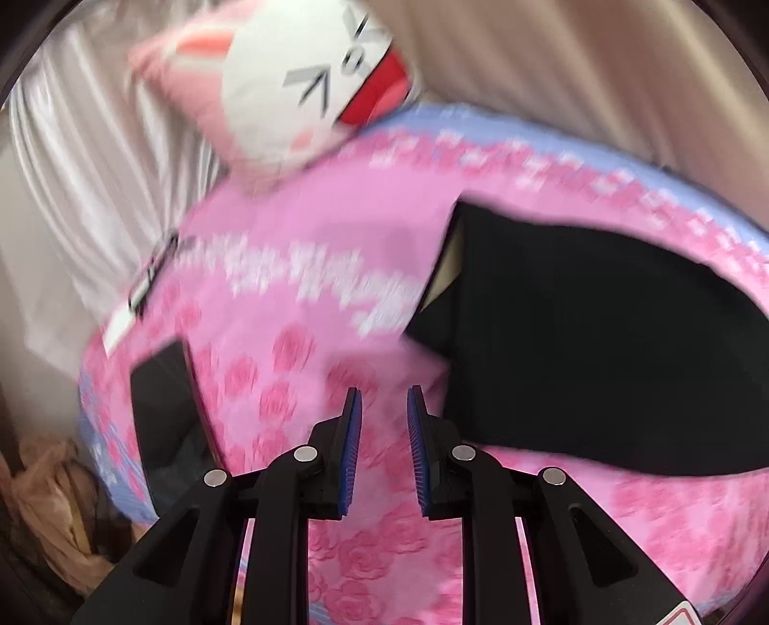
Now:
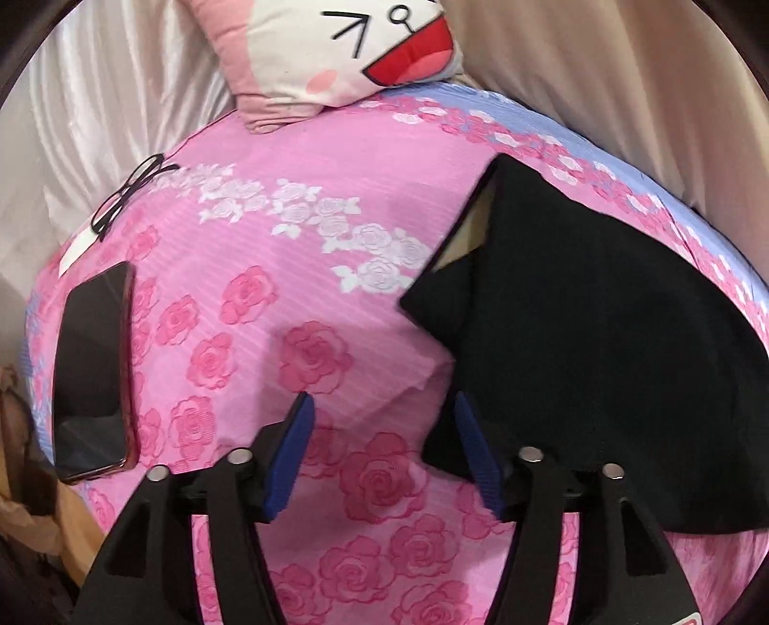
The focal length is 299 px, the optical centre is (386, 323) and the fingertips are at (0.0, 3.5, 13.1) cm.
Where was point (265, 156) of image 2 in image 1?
[271, 222]
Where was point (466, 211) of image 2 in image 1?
[444, 251]
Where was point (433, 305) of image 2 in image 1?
[431, 328]
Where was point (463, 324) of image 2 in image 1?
[452, 338]
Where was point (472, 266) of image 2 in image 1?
[454, 292]
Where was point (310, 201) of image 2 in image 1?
[321, 259]
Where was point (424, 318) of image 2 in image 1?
[426, 339]
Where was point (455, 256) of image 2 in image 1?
[441, 289]
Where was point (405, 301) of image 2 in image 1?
[410, 330]
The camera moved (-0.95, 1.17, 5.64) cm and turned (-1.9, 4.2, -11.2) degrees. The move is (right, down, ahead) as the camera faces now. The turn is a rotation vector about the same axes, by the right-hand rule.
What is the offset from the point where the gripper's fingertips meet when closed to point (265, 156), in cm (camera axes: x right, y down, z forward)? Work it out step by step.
Match in image 1: (271, 222)
Lens distortion: too large to triangulate
Depth by eye ≈ 24.6 cm
Right of the camera ≈ -12.1 cm
Down from the camera ≈ -16.6 cm
From the fingertips = (right, down, depth) − fingertips = (-12.1, -16.6, 24.6) − (0.0, 3.5, 13.1) = (-12.1, -20.1, 11.5) cm
Between the fingers? no
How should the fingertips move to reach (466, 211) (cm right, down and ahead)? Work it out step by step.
Match in image 1: (444, 251)
Lens distortion: too large to triangulate
Depth by eye ≈ 19.1 cm
Right of the camera ≈ 5.6 cm
Down from the camera ≈ -7.7 cm
From the fingertips = (right, down, depth) − fingertips = (5.6, -7.7, 19.1) − (0.0, 3.5, 13.1) = (5.6, -11.2, 6.0) cm
Between the fingers? no
